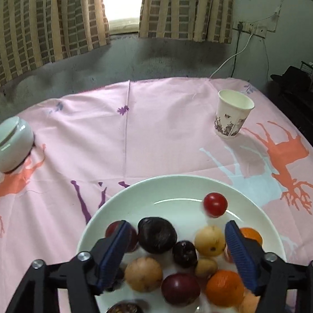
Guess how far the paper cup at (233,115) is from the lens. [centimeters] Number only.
28.4

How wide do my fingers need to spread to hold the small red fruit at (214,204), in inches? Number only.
1.3

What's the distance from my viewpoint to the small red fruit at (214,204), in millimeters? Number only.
208

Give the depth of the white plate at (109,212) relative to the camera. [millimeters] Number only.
200

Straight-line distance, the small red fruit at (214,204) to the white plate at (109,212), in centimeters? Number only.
13.1

